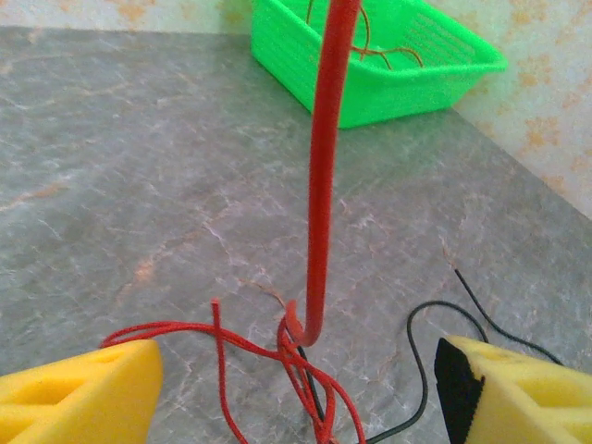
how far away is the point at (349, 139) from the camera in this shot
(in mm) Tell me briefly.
In this image, the depth of the point at (349, 139) is roughly 444 millimeters.
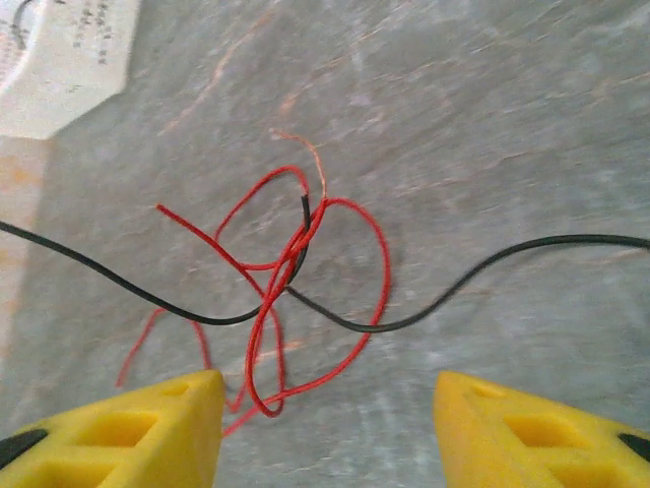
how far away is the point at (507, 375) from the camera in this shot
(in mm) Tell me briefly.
In this image, the depth of the point at (507, 375) is roughly 163 millimeters.
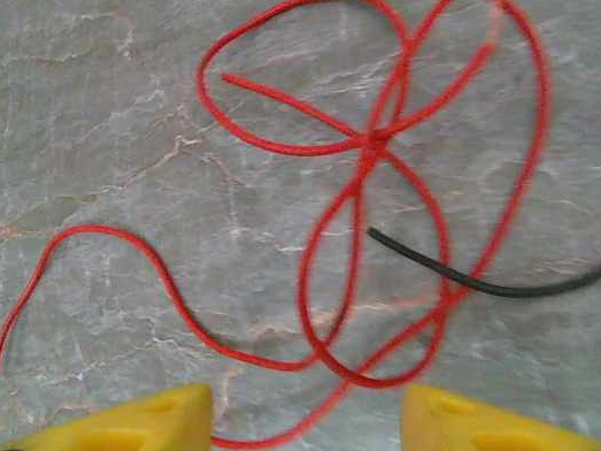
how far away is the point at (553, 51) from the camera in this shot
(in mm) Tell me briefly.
In this image, the depth of the point at (553, 51) is roughly 150 millimeters.
